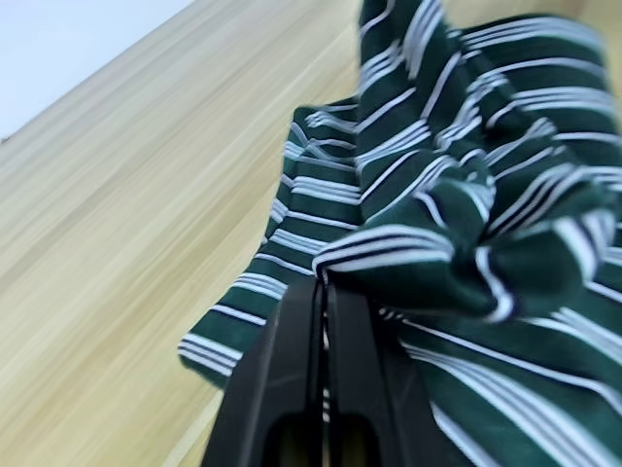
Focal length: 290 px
**Question:** What is the distance between the point at column 398, row 331 and the point at column 199, row 205, measured point to point in inches?
**Answer:** 7.5 in

**Question:** Please compute the straight-line distance between the point at column 22, row 227 and the point at column 376, row 110. Give it in inches.
**Answer:** 14.8 in

**Question:** In this picture, how far from the camera is the point at column 22, row 227 in inches?
**Answer:** 12.2 in

**Question:** Which one's nearer, the point at column 199, row 205 or the point at column 398, row 331?
**Answer:** the point at column 398, row 331

**Question:** Estimate how far from the lens the point at column 394, row 359 is. Give it in inches.
**Answer:** 2.4 in

**Question:** What's the distance between the point at column 307, row 116 and the point at column 209, row 263 in inches?
**Answer:** 5.4 in

